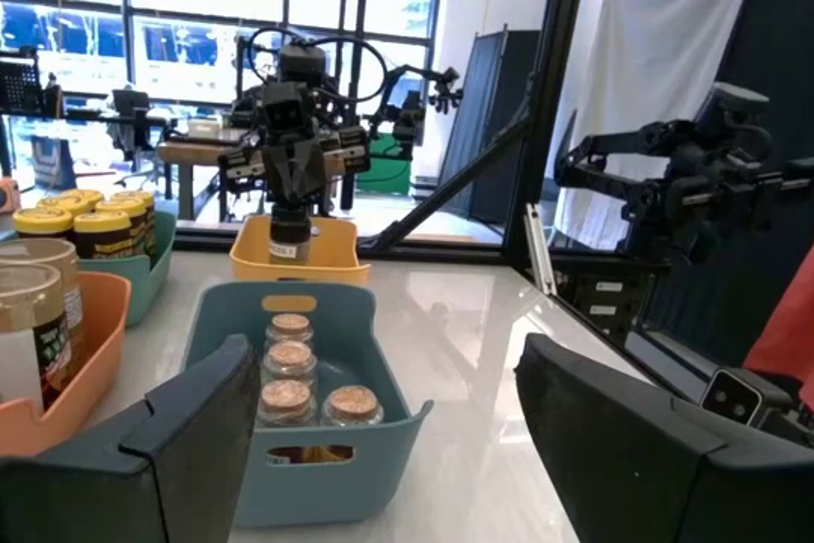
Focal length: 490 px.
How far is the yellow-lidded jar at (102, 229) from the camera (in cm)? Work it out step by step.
Actual size ≈ 4.5 cm
Edge pixels: (101, 211), (105, 258)
Size in the image = sqrt((105 - 101)^2 + (258 - 211)^2) = 47 px
Depth = focal length * actual size / size in the image = 490 * 4.5 / 47 = 46.9 cm
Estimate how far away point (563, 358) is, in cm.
9.0
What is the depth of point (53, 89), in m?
3.122
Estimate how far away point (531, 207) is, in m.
0.735
